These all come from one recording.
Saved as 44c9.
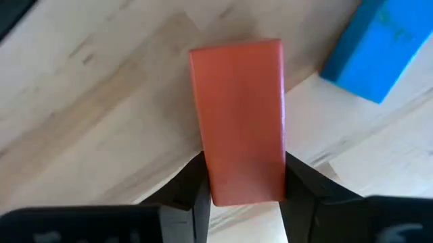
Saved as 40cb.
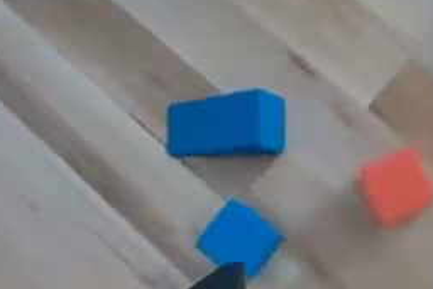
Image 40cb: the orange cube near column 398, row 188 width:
3.3 cm
